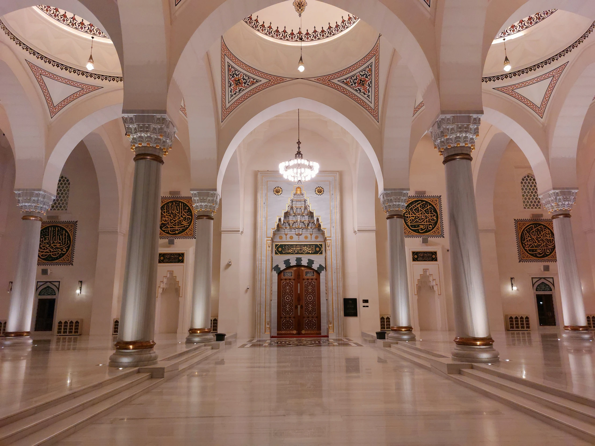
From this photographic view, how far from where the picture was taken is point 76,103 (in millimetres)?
7223

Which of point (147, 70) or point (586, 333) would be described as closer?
point (147, 70)

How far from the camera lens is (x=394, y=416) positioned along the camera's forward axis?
2.38 metres

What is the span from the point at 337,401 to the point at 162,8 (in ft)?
12.8

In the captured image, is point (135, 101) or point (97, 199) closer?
point (135, 101)

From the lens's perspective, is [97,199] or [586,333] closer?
[586,333]

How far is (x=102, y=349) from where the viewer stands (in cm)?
579

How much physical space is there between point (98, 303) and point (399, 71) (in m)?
8.24

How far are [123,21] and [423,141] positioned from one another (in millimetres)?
8509

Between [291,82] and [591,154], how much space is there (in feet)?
26.5

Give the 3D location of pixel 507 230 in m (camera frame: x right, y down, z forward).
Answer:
(5.40, 0.18, 10.66)

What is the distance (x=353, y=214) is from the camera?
10.5m

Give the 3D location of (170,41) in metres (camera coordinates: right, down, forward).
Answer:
(-1.35, -1.92, 4.38)

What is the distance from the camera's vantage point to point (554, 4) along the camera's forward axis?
15.5ft

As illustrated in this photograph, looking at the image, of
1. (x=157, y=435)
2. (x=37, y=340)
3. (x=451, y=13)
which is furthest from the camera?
(x=37, y=340)

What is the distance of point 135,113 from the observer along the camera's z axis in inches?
169

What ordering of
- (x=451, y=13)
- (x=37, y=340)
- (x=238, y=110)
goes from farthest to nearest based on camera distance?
(x=37, y=340) → (x=238, y=110) → (x=451, y=13)

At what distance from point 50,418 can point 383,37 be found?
6439 millimetres

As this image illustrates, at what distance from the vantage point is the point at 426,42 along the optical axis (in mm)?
4523

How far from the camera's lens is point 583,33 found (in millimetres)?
5961

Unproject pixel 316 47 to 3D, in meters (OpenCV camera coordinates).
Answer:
(0.33, -3.13, 7.38)

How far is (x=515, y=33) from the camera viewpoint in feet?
21.8

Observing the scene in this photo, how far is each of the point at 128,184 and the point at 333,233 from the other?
5277 mm
